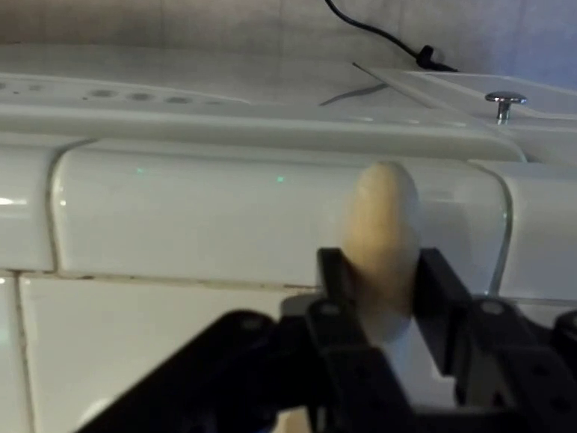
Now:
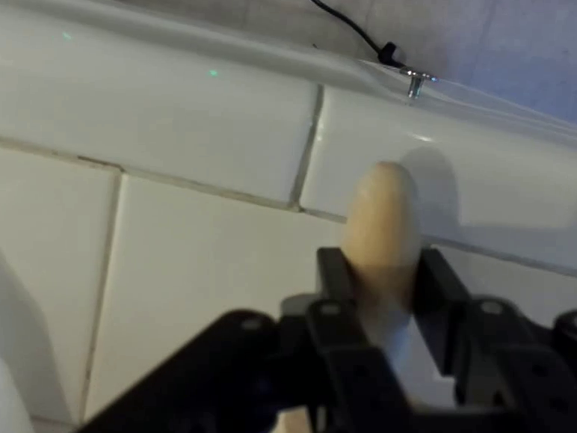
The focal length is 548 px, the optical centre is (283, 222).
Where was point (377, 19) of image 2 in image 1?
[410, 24]
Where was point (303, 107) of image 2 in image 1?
[493, 207]
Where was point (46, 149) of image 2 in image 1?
[254, 284]
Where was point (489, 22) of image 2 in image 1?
[524, 7]
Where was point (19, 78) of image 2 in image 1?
[226, 227]
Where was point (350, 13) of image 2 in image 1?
[381, 25]
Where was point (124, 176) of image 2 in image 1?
hidden
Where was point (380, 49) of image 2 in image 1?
[417, 54]
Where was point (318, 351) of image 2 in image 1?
on the gripper
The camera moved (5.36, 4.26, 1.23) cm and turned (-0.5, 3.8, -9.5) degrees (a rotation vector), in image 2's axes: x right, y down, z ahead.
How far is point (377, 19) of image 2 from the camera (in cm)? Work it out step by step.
Same point in image 1: (410, 24)
Lens distortion: small
Without the rotation = (410, 24) rotated by (0.5, -3.8, 9.5) degrees = (403, 42)
Parallax in x = 403 - 377 = 26 px
Pixels from centre = 403 - 283 = 120 px
Depth = (focal length · move right - pixels from centre · move ahead) / parallax = (548 · 5.36 - 120 · 1.23) / 26 = (2937.28 - 147.6) / 26 = 2789.68 / 26 = 107.3 cm
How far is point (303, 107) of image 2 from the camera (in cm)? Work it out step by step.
Same point in image 1: (493, 207)
Lens distortion: small
Without the rotation = (493, 207) rotated by (0.5, -3.8, 9.5) degrees = (452, 234)
Parallax in x = 452 - 303 = 149 px
Pixels from centre = 452 - 283 = 169 px
Depth = (focal length · move right - pixels from centre · move ahead) / parallax = (548 · 5.36 - 169 · 1.23) / 149 = (2937.28 - 207.87) / 149 = 2729.41 / 149 = 18.3 cm
